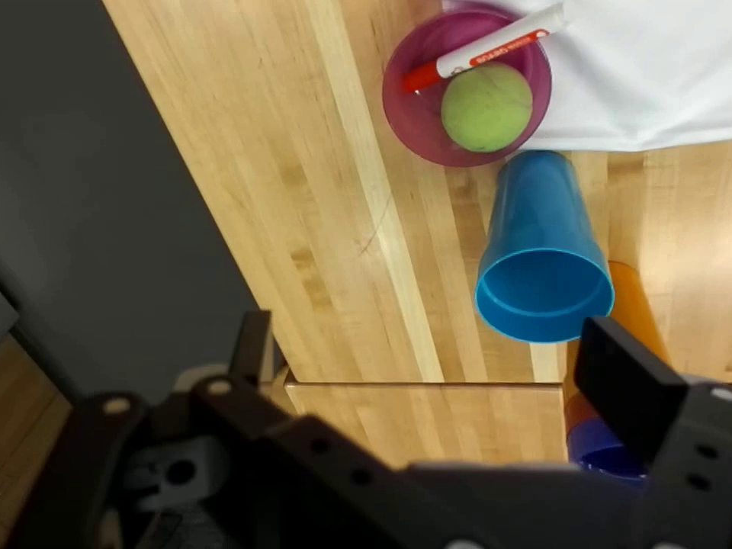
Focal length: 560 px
Would you say the magenta bowl at [409, 114] or the red-and-white marker at [493, 45] is farther from the camera?
1) the magenta bowl
2) the red-and-white marker
1) the magenta bowl
Distance to the point at [329, 72] exceeds distance to the blue cup at [544, 220] by how much?
1) 10 centimetres
2) 5 centimetres
3) 7 centimetres
4) 3 centimetres
3) 7 centimetres
From where the camera sits, does the green ball at [486, 106] lie nearer than the point at [291, 110]?
1) Yes
2) No
1) Yes
What is the direct line distance between the magenta bowl at [409, 114] and the blue cup at [544, 220]?
1) 26 centimetres
2) 7 centimetres
3) 14 centimetres
4) 4 centimetres
3) 14 centimetres
In this image, is the point at [397, 514] over 3 centimetres away from the camera?
1) No
2) Yes
2) Yes
Which is farther out, the point at [402, 383] or the point at [640, 103]?
1) the point at [402, 383]
2) the point at [640, 103]
1) the point at [402, 383]
closer to camera: the point at [74, 177] or the point at [193, 161]?
1) the point at [74, 177]
2) the point at [193, 161]
2) the point at [193, 161]
